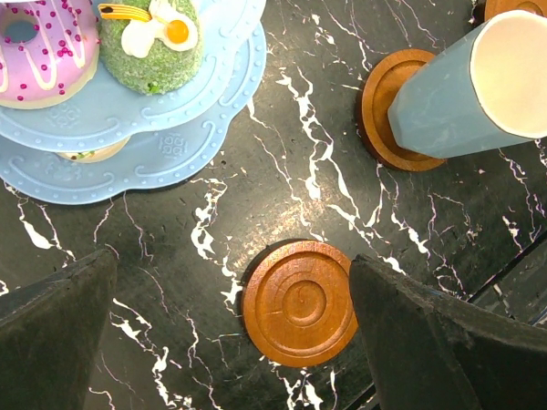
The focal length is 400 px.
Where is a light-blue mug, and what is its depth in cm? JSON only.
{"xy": [455, 111], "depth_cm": 26.1}
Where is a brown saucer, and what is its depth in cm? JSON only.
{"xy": [299, 312], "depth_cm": 34.1}
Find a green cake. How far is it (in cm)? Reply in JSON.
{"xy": [154, 75], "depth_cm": 19.5}
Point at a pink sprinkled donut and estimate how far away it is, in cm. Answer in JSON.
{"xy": [27, 75], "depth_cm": 16.7}
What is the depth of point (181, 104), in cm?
21.3
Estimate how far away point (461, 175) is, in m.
0.380
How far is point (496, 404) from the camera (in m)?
0.066
